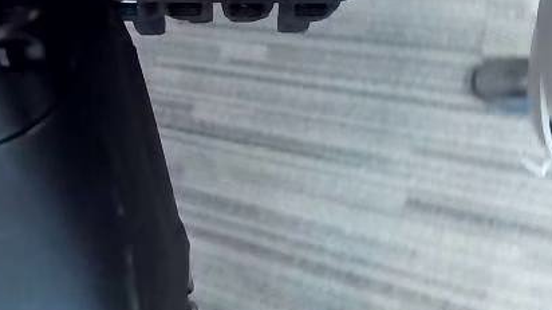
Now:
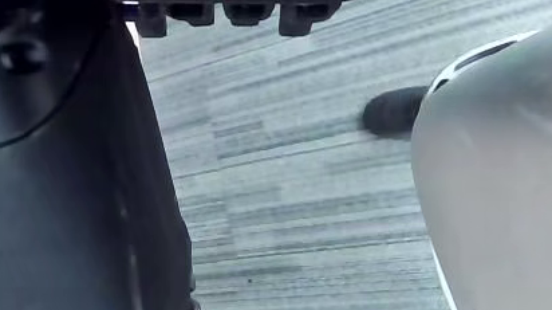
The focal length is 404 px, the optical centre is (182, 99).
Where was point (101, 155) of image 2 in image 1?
on the gripper
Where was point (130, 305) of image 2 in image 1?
on the gripper
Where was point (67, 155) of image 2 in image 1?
on the gripper
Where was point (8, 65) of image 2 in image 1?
on the gripper
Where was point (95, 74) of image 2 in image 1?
on the gripper
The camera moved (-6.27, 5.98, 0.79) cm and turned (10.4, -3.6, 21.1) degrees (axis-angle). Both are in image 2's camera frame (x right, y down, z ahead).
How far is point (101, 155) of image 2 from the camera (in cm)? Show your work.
Same point in image 1: it moves with the camera, so can't triangulate
Depth: about 5.7 cm
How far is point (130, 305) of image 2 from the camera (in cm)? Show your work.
Same point in image 1: it moves with the camera, so can't triangulate
Depth: about 6.0 cm
